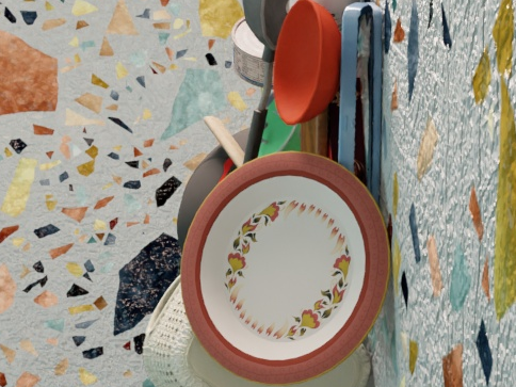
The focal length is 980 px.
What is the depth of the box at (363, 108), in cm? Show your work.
Edge pixels: (375, 4), (371, 194)
Actual size: about 18.4 cm
Size in the image = sqrt((375 - 371)^2 + (194 - 4)^2) = 190 px
Depth = focal length * actual size / size in the image = 980 * 18.4 / 190 = 94.9 cm
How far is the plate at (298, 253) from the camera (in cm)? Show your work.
Edge pixels: (285, 151), (285, 384)
Actual size: about 22.8 cm
Size in the image = 384 - 151 = 233 px
Depth = focal length * actual size / size in the image = 980 * 22.8 / 233 = 95.9 cm
